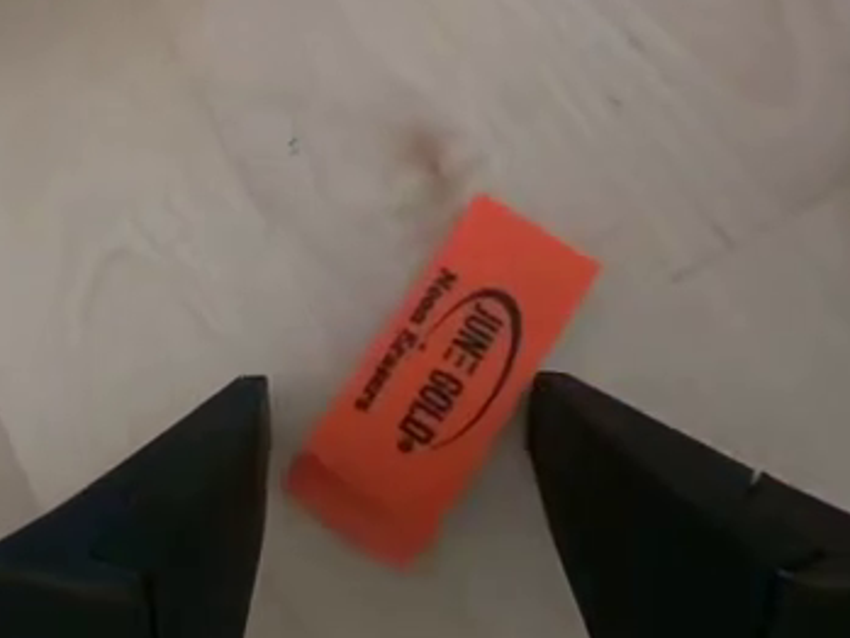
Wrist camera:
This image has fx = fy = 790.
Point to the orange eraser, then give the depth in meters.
(442,376), 0.103 m

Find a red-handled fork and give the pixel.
No red-handled fork in view, so I can't say.

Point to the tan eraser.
I can't tell, because I don't see any tan eraser.

